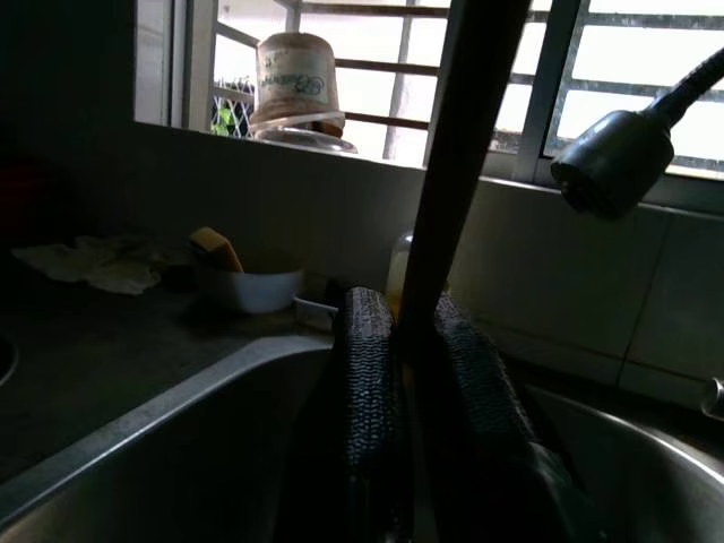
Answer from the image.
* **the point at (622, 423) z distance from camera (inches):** 14.7
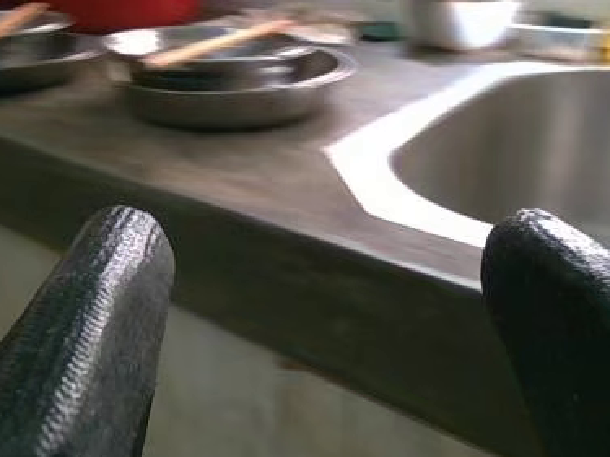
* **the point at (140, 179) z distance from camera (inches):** 14.3
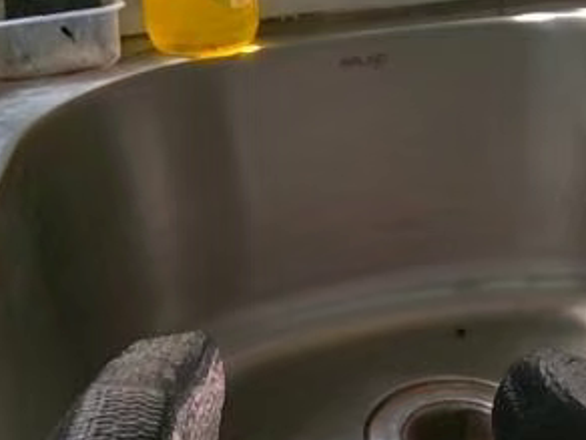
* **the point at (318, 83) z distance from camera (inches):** 20.3
